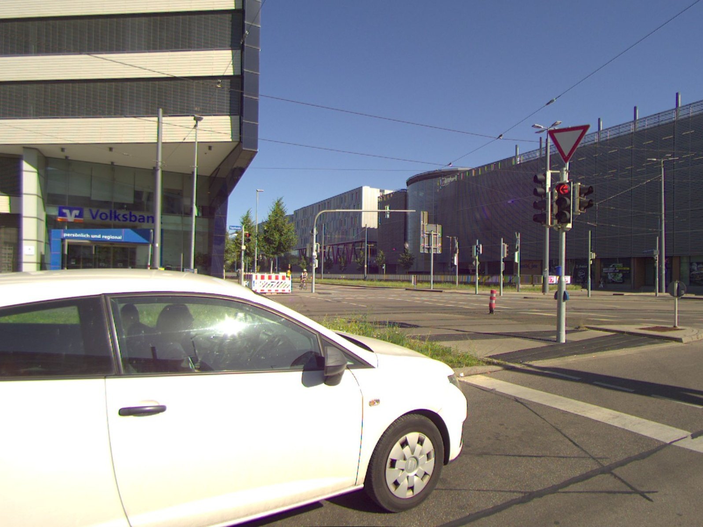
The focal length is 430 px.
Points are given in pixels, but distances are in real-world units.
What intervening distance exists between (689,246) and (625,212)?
9.42 meters

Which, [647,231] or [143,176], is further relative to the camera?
[647,231]

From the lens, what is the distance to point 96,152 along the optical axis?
28.5 m

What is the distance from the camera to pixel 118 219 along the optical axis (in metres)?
33.3

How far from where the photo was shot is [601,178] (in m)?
65.2

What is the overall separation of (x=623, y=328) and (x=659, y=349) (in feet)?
8.06

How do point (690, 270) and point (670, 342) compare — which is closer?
point (670, 342)

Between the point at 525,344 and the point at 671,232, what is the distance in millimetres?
62601

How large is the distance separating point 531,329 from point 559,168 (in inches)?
140

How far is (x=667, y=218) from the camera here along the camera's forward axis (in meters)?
57.3

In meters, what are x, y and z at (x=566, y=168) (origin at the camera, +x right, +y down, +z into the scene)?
(4.53, -1.93, 9.11)

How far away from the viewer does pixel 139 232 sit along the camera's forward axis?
2937cm

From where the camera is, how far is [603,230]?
65.3 meters

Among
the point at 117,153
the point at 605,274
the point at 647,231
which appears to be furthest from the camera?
the point at 605,274

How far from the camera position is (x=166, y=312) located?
2560 millimetres

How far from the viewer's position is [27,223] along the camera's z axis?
2705 cm

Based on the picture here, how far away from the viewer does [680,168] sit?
5619cm

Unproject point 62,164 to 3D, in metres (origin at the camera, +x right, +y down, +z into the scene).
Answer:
(-19.77, -6.49, 29.78)

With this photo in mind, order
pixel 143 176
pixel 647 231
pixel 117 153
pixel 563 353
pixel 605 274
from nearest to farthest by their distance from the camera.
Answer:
pixel 563 353 → pixel 117 153 → pixel 143 176 → pixel 647 231 → pixel 605 274

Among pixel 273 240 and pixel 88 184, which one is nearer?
pixel 88 184

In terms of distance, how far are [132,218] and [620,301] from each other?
31.1 meters

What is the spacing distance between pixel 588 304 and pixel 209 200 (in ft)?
85.4

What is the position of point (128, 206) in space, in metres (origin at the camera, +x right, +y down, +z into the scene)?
(-17.94, -4.44, 35.06)
